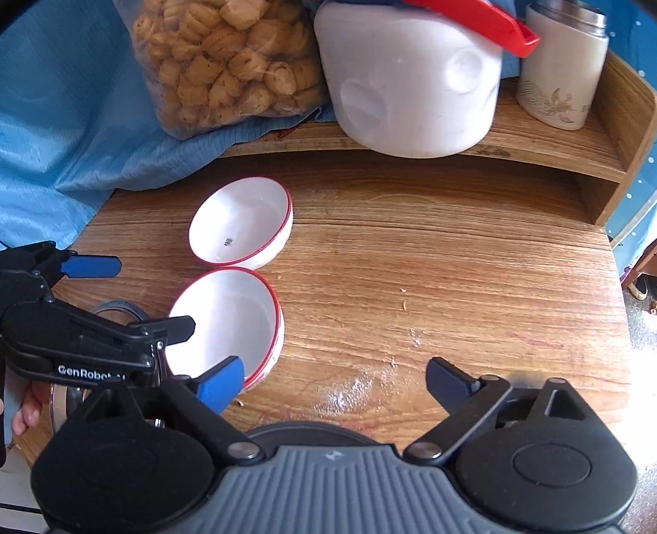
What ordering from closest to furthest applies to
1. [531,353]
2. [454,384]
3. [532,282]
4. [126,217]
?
[454,384]
[531,353]
[532,282]
[126,217]

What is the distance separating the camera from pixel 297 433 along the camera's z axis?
0.13 meters

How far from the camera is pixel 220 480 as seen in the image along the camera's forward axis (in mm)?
44

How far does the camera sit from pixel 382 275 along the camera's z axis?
0.22 metres

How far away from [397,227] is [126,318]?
0.23 metres

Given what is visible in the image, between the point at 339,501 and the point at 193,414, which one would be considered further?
the point at 193,414

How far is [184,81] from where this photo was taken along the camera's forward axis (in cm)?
18.7

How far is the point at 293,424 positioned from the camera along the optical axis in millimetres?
132

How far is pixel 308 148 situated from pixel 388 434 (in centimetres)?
20.8

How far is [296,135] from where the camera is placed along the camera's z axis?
221mm

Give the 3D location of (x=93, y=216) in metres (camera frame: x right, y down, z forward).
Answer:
(-0.352, -0.082, 0.363)

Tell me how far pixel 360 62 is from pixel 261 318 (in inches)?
6.42

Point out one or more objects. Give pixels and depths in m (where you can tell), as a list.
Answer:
- dark steel bowl (306, 432): 0.130 m
- raised shelf (540, 150): 0.170 m
- canister (561, 66)
- white jug (410, 78): 0.128 m

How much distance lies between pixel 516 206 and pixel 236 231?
246 mm

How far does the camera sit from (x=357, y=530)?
3.4 cm

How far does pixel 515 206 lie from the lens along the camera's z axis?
0.23m

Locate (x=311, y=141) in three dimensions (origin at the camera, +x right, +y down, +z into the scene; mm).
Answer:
(-13, -95, 219)

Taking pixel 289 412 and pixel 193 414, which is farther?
pixel 289 412
